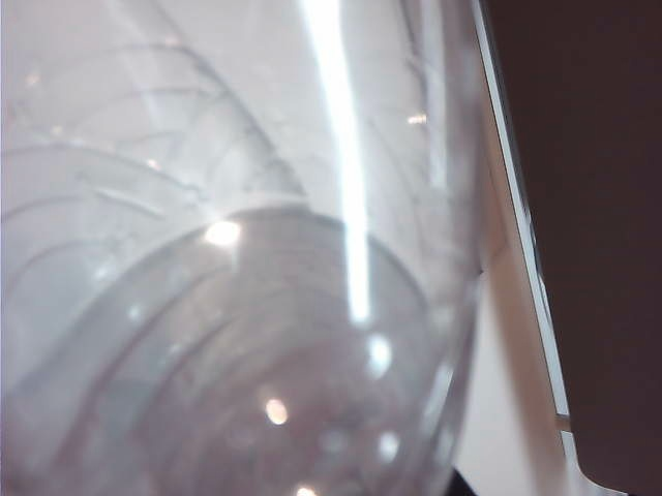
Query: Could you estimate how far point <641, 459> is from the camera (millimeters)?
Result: 643 mm, roughly.
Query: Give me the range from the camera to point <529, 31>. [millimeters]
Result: 513 mm.
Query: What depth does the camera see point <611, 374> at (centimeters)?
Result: Point <611, 374> sits about 62.1 cm away.
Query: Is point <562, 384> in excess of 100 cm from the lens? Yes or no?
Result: no
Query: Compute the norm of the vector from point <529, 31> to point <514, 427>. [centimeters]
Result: Roughly 46.2 cm in a straight line.
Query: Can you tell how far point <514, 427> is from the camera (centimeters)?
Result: Point <514, 427> sits about 58.3 cm away.
